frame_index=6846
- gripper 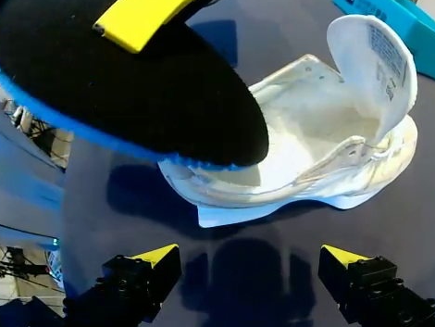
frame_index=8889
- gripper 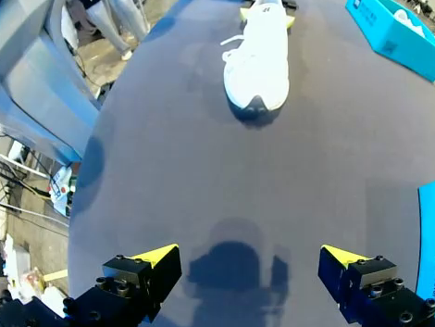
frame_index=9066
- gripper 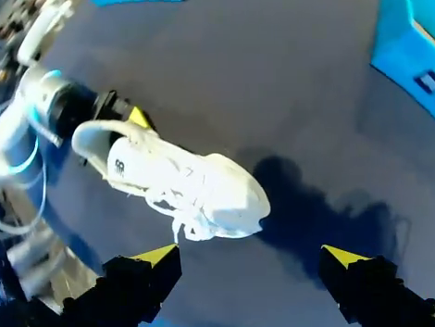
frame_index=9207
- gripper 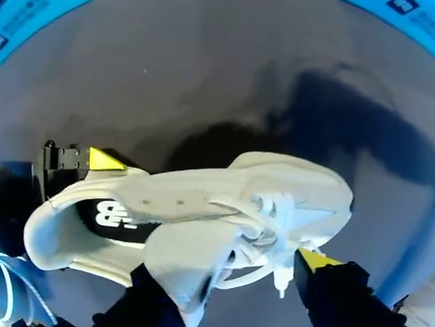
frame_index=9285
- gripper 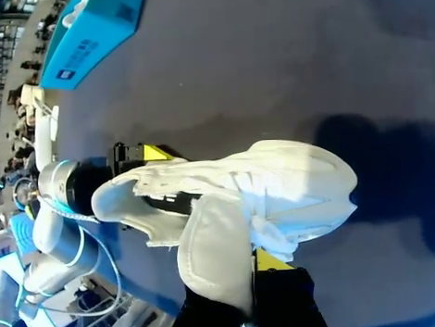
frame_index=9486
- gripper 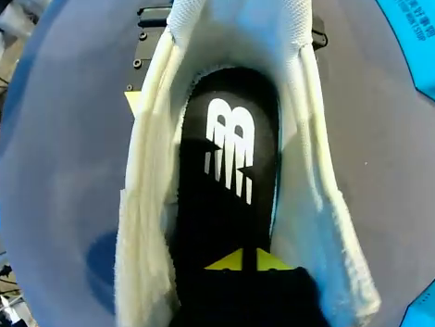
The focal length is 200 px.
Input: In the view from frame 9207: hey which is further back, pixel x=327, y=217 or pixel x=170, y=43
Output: pixel x=170, y=43
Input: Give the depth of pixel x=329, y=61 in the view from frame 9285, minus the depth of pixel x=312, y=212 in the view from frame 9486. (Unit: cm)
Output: 10.4 cm
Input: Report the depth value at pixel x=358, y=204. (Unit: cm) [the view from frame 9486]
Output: 15.3 cm
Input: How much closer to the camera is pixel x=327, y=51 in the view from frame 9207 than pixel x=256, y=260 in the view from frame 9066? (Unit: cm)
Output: 8.4 cm
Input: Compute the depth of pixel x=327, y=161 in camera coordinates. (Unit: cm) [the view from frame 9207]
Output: 20.2 cm
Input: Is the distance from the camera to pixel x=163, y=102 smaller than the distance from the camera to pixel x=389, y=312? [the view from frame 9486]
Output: yes
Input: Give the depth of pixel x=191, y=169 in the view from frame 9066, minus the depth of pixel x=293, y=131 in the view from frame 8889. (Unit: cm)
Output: -6.3 cm
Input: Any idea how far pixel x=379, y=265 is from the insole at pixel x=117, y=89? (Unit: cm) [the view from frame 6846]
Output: 11.6 cm
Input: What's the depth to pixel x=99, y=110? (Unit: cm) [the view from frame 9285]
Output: 39.1 cm
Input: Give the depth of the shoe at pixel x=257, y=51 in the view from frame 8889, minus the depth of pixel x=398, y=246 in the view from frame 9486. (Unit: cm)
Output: 9.7 cm
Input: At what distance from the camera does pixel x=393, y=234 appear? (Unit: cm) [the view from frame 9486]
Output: 15.4 cm
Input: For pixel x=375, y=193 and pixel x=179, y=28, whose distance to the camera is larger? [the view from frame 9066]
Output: pixel x=179, y=28
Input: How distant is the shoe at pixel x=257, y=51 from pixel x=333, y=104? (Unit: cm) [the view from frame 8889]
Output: 16.7 cm
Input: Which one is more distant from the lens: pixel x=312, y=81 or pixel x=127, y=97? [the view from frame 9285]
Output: pixel x=127, y=97
